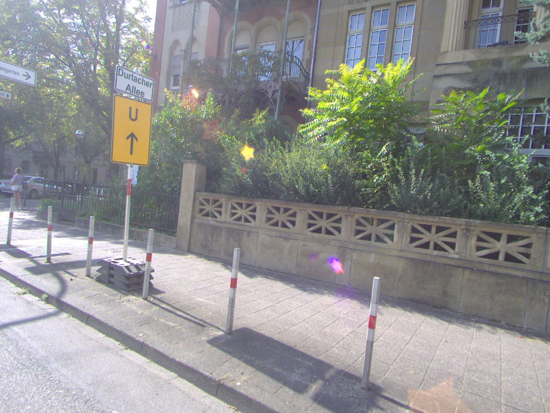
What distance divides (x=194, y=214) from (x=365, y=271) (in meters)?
4.10

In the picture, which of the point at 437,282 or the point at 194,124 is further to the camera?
the point at 194,124

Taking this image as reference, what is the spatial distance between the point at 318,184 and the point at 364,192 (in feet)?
2.92

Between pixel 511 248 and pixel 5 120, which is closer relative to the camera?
pixel 511 248

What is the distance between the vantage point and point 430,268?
5.27 m

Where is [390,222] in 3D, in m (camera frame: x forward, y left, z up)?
(5.78, -1.97, -0.26)

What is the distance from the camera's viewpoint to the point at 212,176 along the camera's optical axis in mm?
8541

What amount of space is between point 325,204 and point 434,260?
209 centimetres

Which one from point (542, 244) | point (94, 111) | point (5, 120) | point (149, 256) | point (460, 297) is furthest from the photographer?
point (5, 120)

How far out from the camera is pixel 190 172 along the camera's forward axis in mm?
7889

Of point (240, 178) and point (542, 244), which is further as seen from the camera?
point (240, 178)

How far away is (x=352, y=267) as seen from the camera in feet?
19.5

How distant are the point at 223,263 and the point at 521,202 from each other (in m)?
5.24

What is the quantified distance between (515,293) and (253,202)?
4634mm

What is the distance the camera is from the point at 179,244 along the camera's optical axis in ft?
26.0

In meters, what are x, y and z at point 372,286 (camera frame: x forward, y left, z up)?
(5.71, -1.66, -1.30)

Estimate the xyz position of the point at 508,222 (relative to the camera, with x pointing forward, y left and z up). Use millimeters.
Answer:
(4945, -3427, -224)

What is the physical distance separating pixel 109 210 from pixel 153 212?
1814 mm

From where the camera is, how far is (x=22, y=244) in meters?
7.38

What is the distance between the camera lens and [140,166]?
5079 mm

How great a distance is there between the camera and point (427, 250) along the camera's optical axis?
5.87 metres

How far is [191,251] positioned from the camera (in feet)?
25.7

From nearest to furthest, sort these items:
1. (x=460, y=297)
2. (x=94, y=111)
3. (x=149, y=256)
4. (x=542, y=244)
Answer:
(x=542, y=244), (x=460, y=297), (x=149, y=256), (x=94, y=111)
